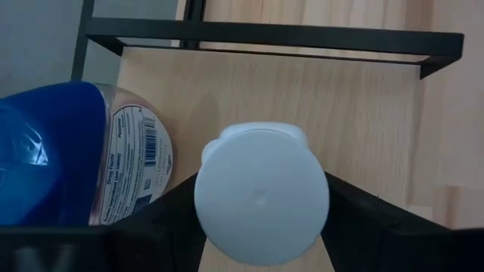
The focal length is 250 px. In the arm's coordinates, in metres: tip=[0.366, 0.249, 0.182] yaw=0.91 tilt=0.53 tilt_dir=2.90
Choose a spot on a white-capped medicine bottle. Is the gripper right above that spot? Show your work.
White-capped medicine bottle: at (260, 181)
Spot straight below the gripper: (266, 180)
Offset right in the image ≈ 0.004 m
Offset up in the image ≈ 0.002 m
Image right, in the arm's axes = (cos(yaw), sin(yaw)) = (cos(0.91), sin(0.91)) = (0.614, 0.790)
Image up, in the arm's axes = (-sin(yaw), cos(yaw)) = (-0.790, 0.614)
Move = offset right * image right + offset up * image up = 0.004 * (0.614, 0.790) + 0.002 * (-0.790, 0.614) = (0.001, 0.004) m
New position = tip + move = (0.366, 0.249) + (0.001, 0.004) = (0.367, 0.253) m
Length of the move = sqrt(0.001^2 + 0.004^2) = 0.004 m
Lined up (within 0.02 m)? 0.004 < 0.02, so yes
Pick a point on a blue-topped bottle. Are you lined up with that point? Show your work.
Blue-topped bottle: at (52, 166)
Spot straight below the gripper: (266, 180)
Offset right in the image ≈ -0.058 m
Offset up in the image ≈ 0.006 m
Image right, in the arm's axes = (cos(yaw), sin(yaw)) = (cos(0.91), sin(0.91)) = (0.614, 0.790)
Image up, in the arm's axes = (-sin(yaw), cos(yaw)) = (-0.790, 0.614)
Move = offset right * image right + offset up * image up = -0.058 * (0.614, 0.790) + 0.006 * (-0.790, 0.614) = (-0.040, -0.042) m
New position = tip + move = (0.366, 0.249) + (-0.040, -0.042) = (0.326, 0.207) m
Length of the move = sqrt((-0.040)^2 + (-0.042)^2) = 0.058 m
Lined up (within 0.02 m)? 0.058 >= 0.02, so no
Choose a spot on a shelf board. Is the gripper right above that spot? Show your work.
Shelf board: at (303, 90)
Spot straight below the gripper: (266, 180)
Offset right in the image ≈ 0.018 m
Offset up in the image ≈ 0.052 m
Image right, in the arm's axes = (cos(yaw), sin(yaw)) = (cos(0.91), sin(0.91)) = (0.614, 0.790)
Image up, in the arm's axes = (-sin(yaw), cos(yaw)) = (-0.790, 0.614)
Move = offset right * image right + offset up * image up = 0.018 * (0.614, 0.790) + 0.052 * (-0.790, 0.614) = (-0.030, 0.046) m
New position = tip + move = (0.366, 0.249) + (-0.030, 0.046) = (0.336, 0.295) m
Length of the move = sqrt((-0.030)^2 + 0.046^2) = 0.055 m
Lined up (within 0.02 m)? 0.055 >= 0.02, so no
